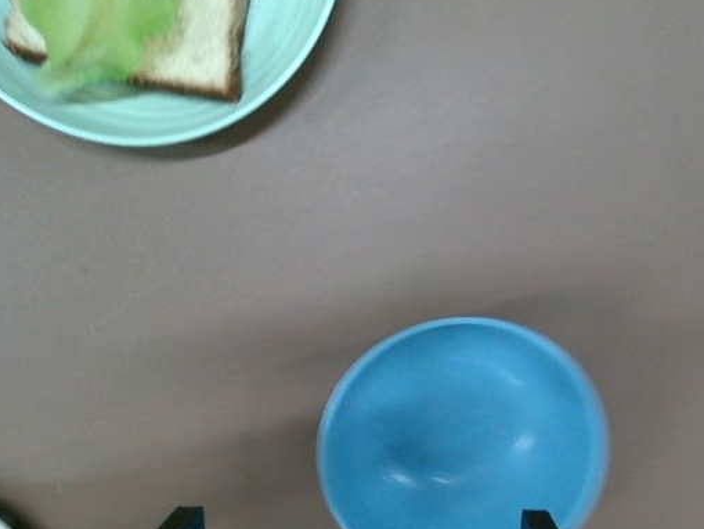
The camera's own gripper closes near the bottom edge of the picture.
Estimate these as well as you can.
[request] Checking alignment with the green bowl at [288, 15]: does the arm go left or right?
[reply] With the gripper as reference, the green bowl sits to the left.
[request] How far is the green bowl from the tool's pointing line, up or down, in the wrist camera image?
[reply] Seen from the wrist camera, the green bowl sits off the gripper axis vertically, at 7.8 inches up.
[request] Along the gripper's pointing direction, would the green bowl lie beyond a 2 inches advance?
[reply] Yes.
